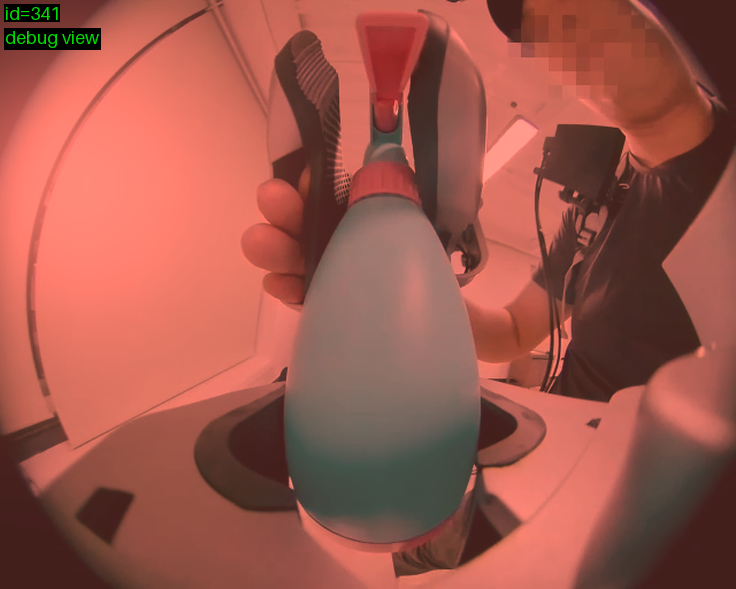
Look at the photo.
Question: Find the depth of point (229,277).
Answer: 1.163 metres

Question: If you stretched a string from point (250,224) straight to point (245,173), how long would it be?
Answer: 0.438 metres

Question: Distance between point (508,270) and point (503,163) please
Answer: 2.544 metres

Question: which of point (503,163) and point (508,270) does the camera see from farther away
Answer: Point (508,270)

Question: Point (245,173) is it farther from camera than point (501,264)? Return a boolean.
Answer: False

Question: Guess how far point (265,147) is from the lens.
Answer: 1.094 metres

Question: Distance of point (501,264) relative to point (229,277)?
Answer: 4.101 metres

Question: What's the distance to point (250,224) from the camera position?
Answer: 1.273 metres

